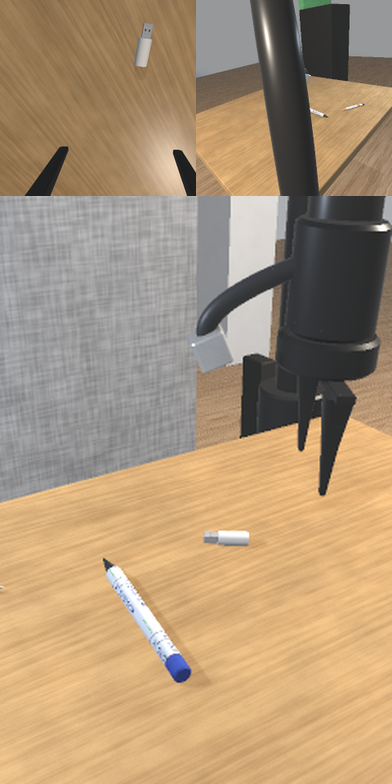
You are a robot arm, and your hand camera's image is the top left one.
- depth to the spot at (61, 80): 17.8 cm.
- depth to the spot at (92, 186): 23.4 cm.
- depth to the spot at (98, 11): 14.7 cm.
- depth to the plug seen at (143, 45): 14.1 cm.
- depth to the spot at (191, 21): 13.7 cm.
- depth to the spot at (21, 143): 21.9 cm.
